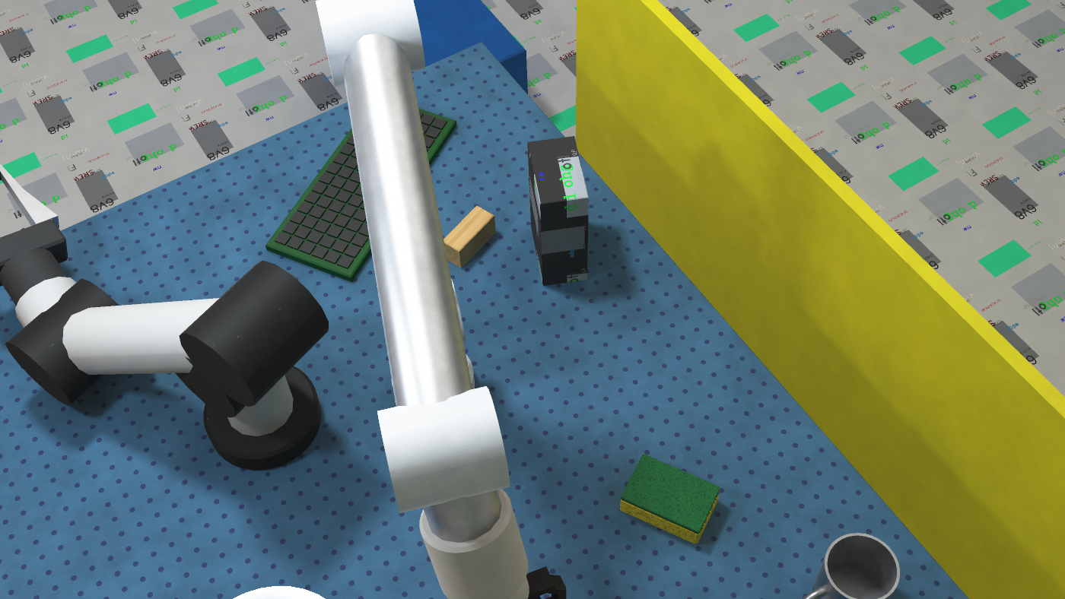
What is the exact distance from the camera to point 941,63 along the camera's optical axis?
9.323 ft

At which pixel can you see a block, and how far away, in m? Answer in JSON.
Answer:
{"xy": [469, 236], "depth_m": 1.597}

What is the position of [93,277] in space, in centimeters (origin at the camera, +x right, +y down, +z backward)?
(-57.6, -2.9, -162.3)

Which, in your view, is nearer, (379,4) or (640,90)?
(379,4)

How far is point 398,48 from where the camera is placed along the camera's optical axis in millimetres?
1060

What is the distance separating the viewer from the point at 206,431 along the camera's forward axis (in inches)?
57.06

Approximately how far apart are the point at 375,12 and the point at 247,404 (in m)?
0.44

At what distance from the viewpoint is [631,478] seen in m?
1.40

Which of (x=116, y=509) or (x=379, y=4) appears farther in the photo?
(x=116, y=509)

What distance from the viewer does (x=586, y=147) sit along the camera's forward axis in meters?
2.16

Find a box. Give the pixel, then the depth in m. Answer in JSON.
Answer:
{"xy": [558, 210], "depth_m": 1.474}

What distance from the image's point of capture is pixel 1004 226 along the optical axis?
2565mm

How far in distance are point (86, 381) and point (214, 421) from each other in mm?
153

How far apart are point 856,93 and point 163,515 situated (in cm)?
193.2

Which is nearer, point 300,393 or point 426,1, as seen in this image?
point 300,393

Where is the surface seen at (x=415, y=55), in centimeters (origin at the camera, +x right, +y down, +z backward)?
(-10.1, -21.1, -107.2)

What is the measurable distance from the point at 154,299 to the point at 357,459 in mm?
369

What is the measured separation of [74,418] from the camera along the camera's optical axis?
150.0 centimetres

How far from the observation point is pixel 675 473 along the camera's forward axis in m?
1.40
